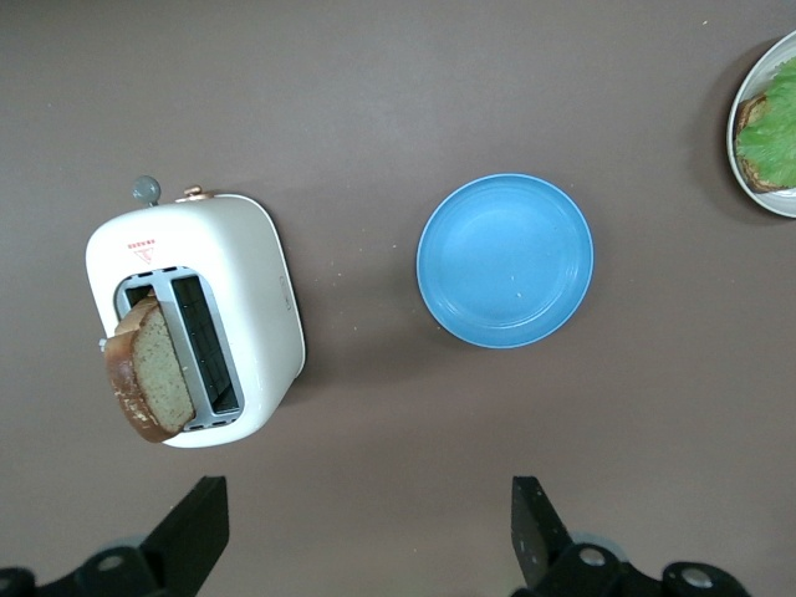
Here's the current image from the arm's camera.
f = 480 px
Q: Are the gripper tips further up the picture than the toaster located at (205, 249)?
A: no
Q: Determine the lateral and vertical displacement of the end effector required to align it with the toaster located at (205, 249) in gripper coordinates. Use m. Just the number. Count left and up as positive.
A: [0.154, 0.086]
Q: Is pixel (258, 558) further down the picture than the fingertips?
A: yes
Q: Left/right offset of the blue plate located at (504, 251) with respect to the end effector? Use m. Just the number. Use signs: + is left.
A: -0.127
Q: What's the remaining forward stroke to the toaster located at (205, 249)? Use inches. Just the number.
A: 9.6
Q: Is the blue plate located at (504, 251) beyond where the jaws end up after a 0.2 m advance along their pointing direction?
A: yes
